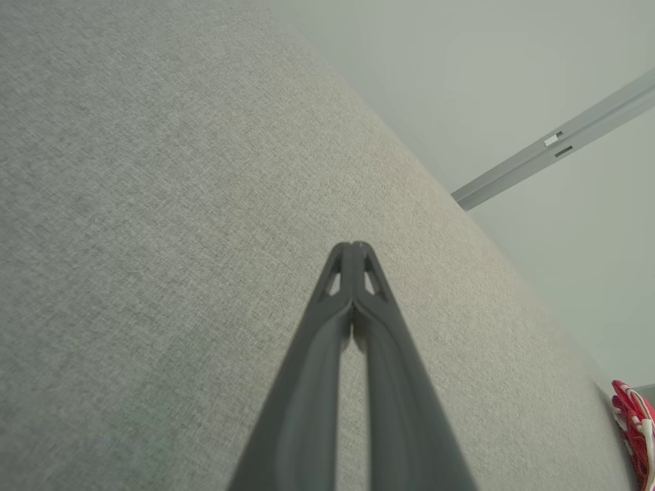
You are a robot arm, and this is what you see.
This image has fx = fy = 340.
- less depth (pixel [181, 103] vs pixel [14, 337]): Pixel [14, 337].
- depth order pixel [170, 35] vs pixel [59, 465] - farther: Pixel [170, 35].
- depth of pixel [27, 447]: 4 inches.
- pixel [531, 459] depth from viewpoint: 10 inches.
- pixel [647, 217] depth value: 27 inches.
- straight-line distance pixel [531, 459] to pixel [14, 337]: 13 inches.
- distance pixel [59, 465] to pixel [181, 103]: 7 inches.
